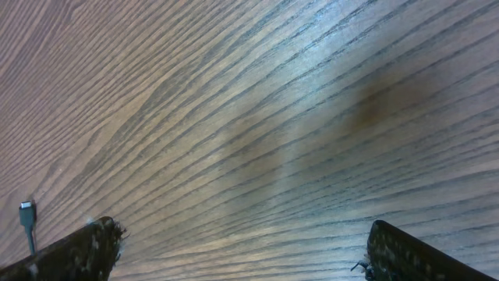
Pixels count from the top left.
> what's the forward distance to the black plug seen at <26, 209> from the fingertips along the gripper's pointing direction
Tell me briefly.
5.7 inches along the approach axis.
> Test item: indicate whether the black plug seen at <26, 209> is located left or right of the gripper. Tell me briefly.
From what I can see, left.
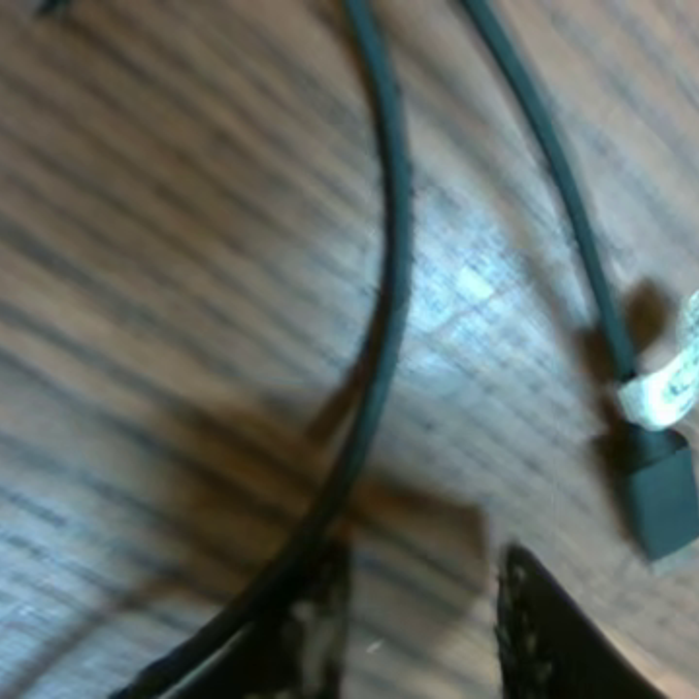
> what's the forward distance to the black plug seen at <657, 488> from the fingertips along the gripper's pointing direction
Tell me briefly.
0.4 inches along the approach axis.
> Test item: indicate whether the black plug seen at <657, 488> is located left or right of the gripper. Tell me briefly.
From what I can see, right.
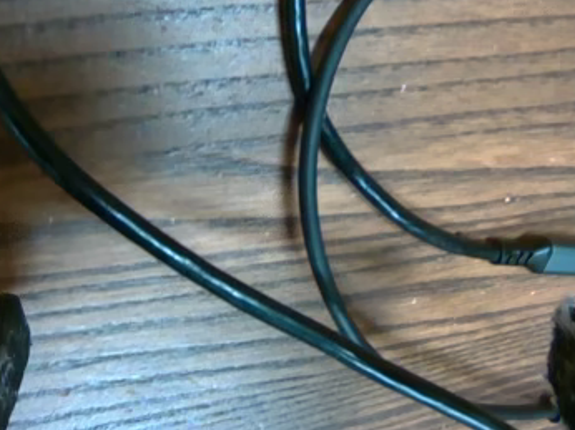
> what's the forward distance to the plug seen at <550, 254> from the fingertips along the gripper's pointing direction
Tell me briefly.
1.8 inches along the approach axis.
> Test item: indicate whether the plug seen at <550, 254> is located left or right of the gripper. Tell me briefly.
From what I can see, right.
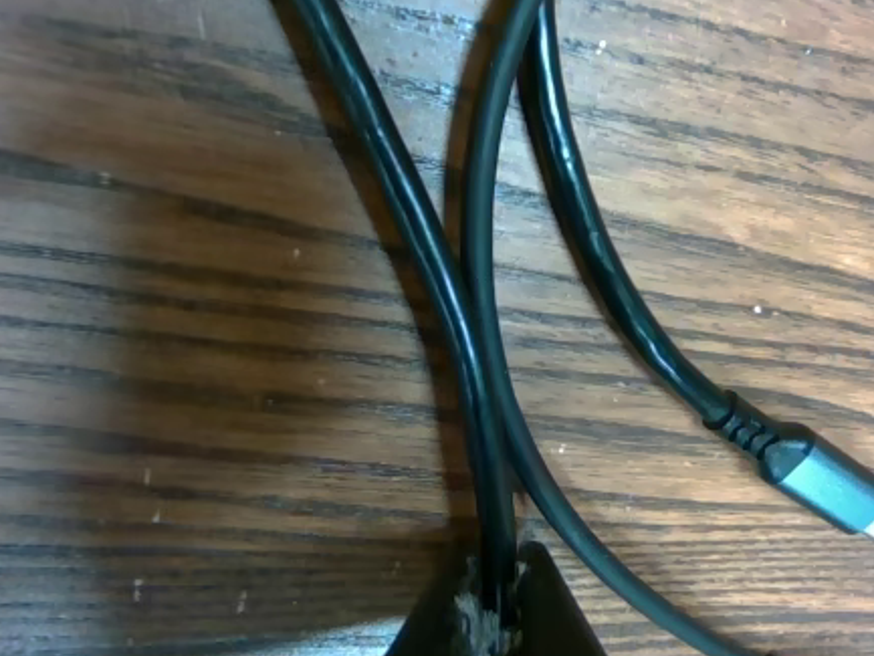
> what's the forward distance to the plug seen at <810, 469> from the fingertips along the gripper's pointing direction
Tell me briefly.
0.7 inches along the approach axis.
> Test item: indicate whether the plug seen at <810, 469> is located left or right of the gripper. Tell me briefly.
From what I can see, right.
